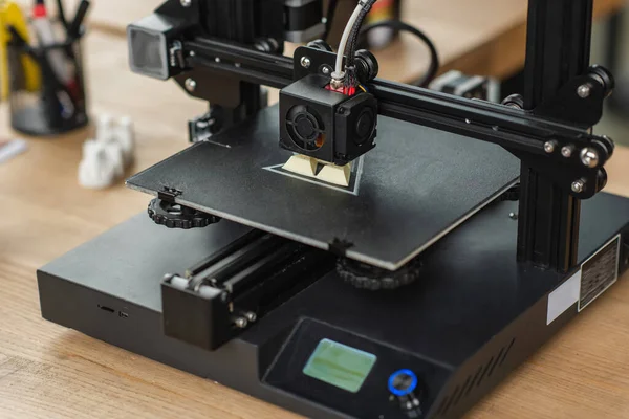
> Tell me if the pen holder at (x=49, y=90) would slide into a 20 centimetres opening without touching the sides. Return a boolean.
true
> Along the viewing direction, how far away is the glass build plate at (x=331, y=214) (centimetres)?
That's 125.3 centimetres.
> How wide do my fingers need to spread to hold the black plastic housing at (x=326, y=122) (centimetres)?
Somewhere near 4.9 centimetres.
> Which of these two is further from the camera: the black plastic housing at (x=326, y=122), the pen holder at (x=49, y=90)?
The pen holder is the farther one.
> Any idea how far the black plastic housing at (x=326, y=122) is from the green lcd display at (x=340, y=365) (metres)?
roughly 0.172 metres
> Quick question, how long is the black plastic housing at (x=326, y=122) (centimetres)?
7.2 centimetres end to end.
